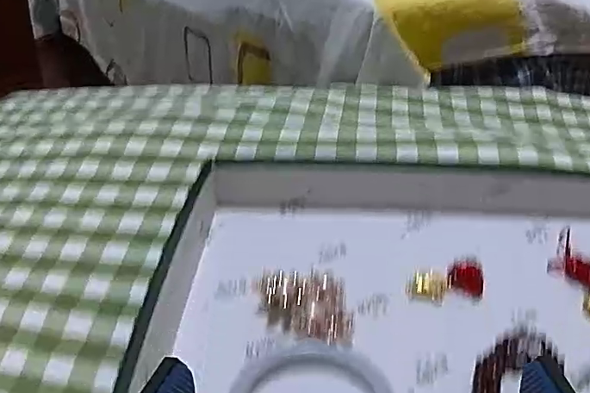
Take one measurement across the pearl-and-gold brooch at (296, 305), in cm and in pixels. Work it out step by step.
True span: about 4.3 cm
Edge pixels: (259, 305), (347, 307)
Span in the image = sqrt((347 - 259)^2 + (307 - 305)^2) = 88 px
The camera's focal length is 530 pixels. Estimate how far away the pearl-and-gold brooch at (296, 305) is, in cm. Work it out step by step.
Distance from the camera = focal length * true span / span in the image = 530 * 4.3 / 88 = 25.9 cm
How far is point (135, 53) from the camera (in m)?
1.045
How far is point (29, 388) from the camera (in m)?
0.208
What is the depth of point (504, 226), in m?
0.318
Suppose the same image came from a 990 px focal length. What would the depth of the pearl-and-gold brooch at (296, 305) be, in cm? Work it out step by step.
Distance from the camera = focal length * true span / span in the image = 990 * 4.3 / 88 = 48.4 cm
